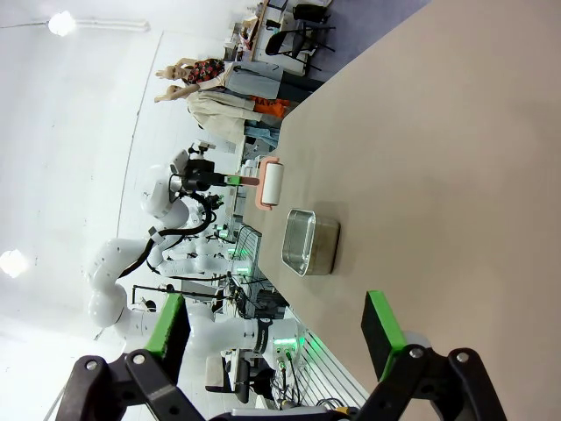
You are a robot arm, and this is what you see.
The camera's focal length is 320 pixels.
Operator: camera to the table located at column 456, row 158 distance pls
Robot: Approximately 12.7 in.
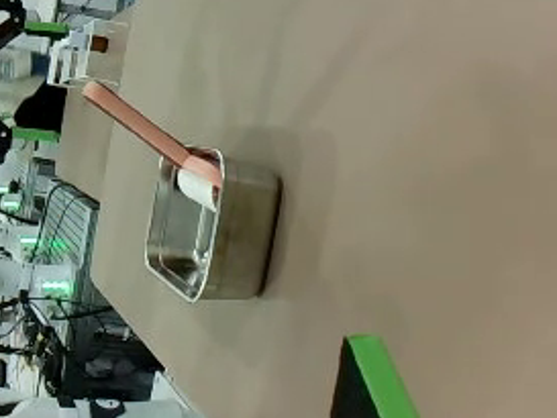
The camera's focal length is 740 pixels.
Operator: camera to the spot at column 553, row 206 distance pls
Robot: Approximately 13.3 in.
